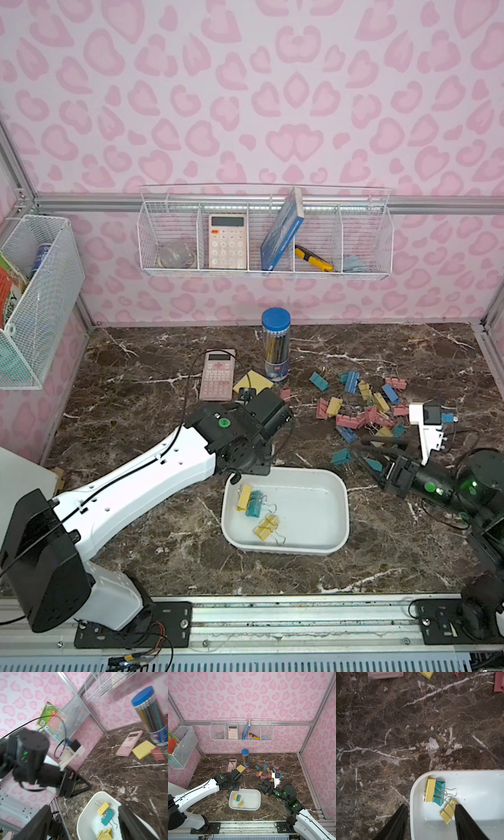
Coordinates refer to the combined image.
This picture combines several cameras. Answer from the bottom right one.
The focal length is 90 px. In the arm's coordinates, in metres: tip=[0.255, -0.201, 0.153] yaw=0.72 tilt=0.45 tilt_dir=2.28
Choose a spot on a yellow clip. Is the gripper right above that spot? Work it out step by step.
Yellow clip: at (448, 812)
Spot straight below the gripper: (431, 778)
Gap right in the image ≈ 0.041 m
Gap up in the image ≈ -0.080 m
Image right, in the arm's axes = (cos(yaw), sin(yaw)) = (cos(0.72), sin(0.72)) = (0.752, 0.659)
Image up, in the arm's axes = (-sin(yaw), cos(yaw)) = (-0.659, 0.752)
Move = gap right * image right + gap up * image up = 0.041 * (0.752, 0.659) + (-0.080) * (-0.659, 0.752) = (0.084, -0.033) m
New position = tip + move = (0.255, -0.201) + (0.084, -0.033) = (0.339, -0.234) m
Distance to move = sqrt(0.084^2 + (-0.033)^2) = 0.090 m
Lined up (within 0.02 m)? 0.090 >= 0.02, so no
